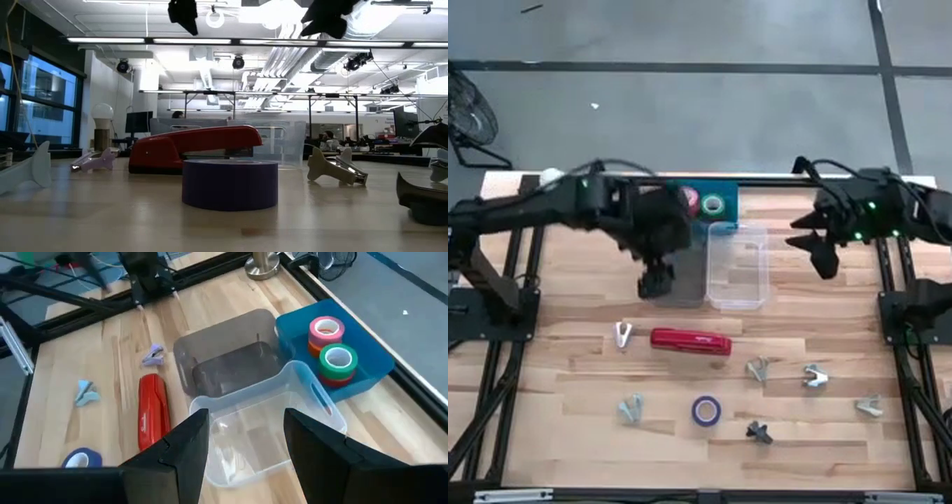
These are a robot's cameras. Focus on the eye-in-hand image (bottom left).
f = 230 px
Aligning the TCP with the blue tray at (364, 357) requires a shift to the right.
Aligning the TCP with the pink tape roll at (327, 328) requires a shift to the right.
Aligning the TCP with the green tape roll at (337, 359) requires a shift to the right.
Looking down the gripper's axis, the fingertips are behind the pink tape roll at (327, 328) by 0.343m.
The axial distance from the jaws to the blue tray at (364, 357) is 0.297m.
